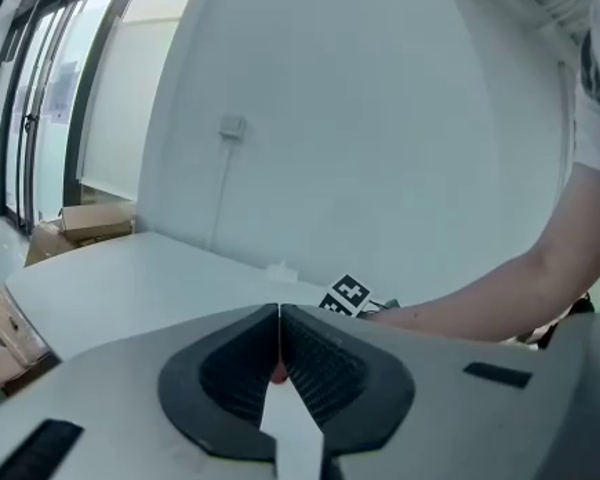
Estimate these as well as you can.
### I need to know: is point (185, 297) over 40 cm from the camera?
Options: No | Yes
Yes

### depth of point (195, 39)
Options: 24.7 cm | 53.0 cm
53.0 cm

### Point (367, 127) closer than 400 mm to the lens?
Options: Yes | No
No

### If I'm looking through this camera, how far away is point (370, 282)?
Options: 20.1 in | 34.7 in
34.7 in

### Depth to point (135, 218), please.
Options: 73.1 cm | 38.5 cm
73.1 cm

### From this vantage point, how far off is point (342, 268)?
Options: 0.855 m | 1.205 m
0.855 m

